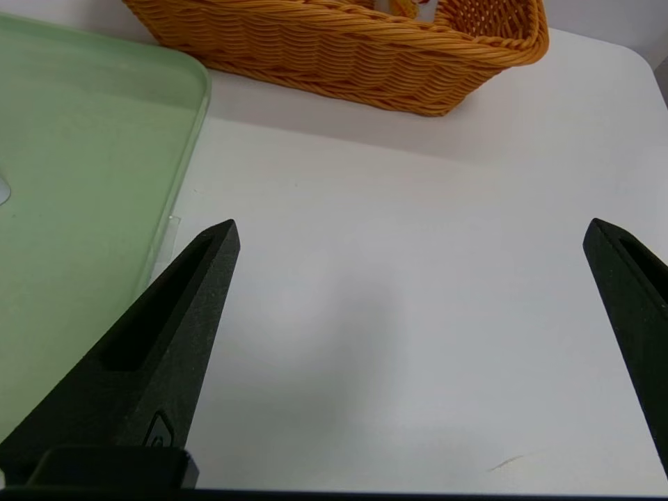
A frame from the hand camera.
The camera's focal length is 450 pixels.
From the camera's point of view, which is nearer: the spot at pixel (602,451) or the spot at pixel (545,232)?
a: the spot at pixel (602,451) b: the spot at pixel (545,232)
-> a
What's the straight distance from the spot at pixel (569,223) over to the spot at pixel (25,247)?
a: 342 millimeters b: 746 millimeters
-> a
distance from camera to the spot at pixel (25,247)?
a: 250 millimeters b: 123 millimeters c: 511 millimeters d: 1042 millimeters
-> a
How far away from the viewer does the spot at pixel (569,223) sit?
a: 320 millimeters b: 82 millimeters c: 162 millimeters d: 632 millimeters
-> a
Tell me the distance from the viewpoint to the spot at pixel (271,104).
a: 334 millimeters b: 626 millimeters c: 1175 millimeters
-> a
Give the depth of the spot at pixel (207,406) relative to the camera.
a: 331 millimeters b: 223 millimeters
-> b
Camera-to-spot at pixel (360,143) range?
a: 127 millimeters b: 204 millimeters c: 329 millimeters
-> c
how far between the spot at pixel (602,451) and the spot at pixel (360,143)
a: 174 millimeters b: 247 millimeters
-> b
